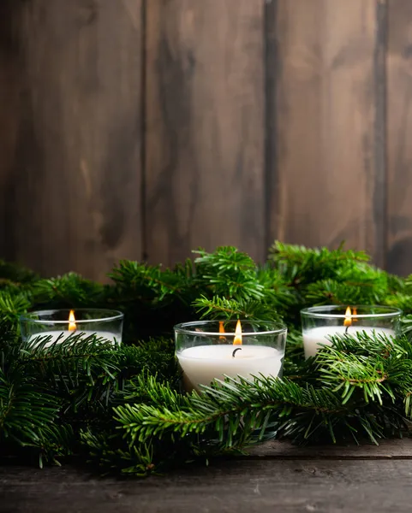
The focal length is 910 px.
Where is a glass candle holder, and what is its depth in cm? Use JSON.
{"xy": [229, 350], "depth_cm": 67.2}
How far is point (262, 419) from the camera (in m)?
0.634
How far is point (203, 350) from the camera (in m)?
0.675
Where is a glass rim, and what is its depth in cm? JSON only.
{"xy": [200, 323], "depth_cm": 70.8}
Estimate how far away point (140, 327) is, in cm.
88.9
